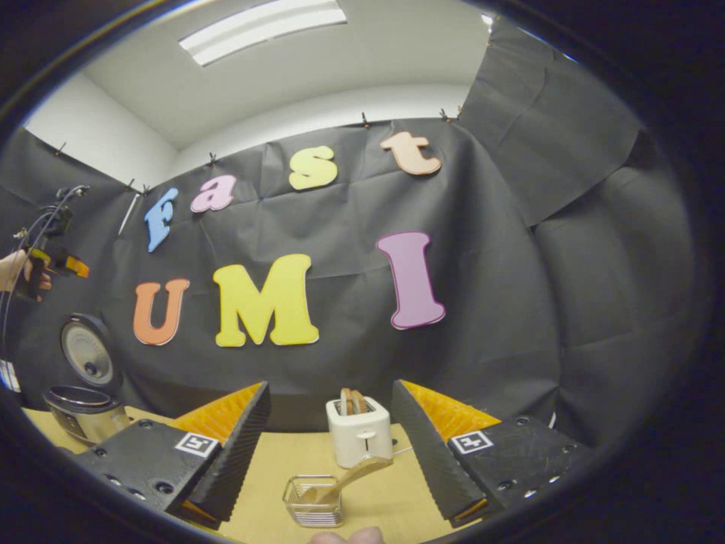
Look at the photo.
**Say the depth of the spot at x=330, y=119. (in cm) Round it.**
Maybe 184 cm.

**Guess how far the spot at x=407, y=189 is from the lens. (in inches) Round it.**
Depth: 33 in.

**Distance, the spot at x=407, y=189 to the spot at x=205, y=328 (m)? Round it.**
Best guess: 0.88 m.

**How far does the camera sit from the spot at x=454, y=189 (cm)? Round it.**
Somewhere near 78 cm.

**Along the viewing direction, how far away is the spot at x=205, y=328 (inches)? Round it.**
I'd estimate 27 in.

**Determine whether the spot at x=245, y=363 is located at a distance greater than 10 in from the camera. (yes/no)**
Yes.

